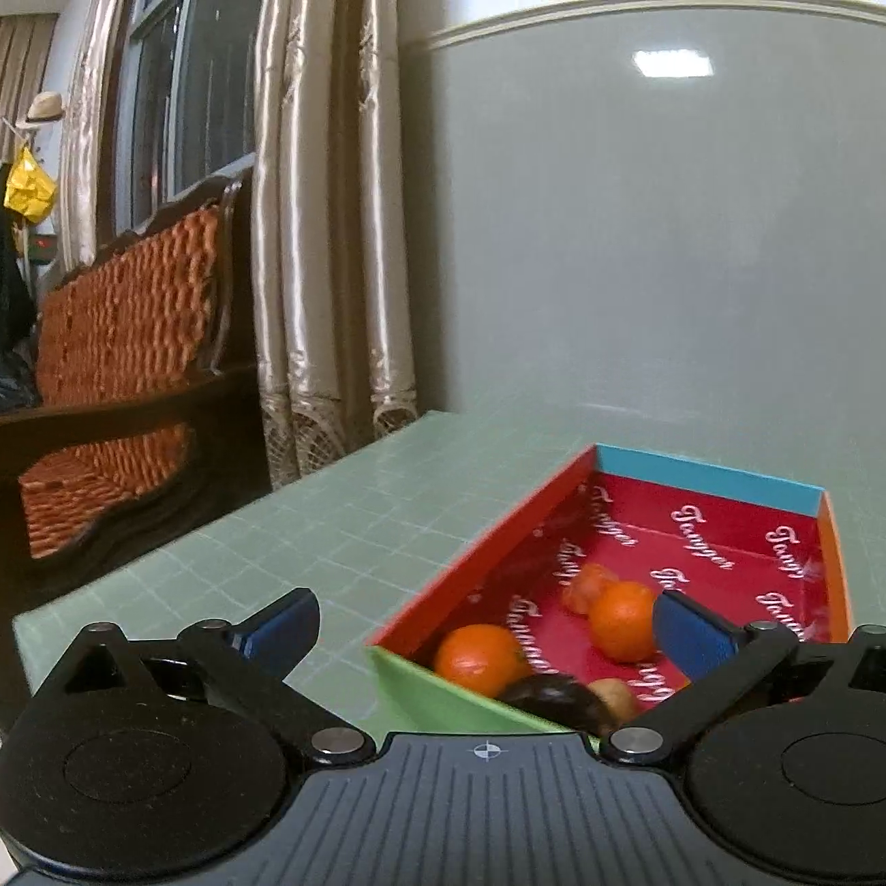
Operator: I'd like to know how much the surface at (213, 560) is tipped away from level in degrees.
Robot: Approximately 0 deg
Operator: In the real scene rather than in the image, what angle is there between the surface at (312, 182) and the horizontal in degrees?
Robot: Approximately 88 deg
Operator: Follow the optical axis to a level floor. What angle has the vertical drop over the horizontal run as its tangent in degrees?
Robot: Approximately 19 deg
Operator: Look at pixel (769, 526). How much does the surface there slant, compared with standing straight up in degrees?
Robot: Approximately 2 deg
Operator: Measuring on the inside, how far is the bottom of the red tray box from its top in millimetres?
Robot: Approximately 54 mm
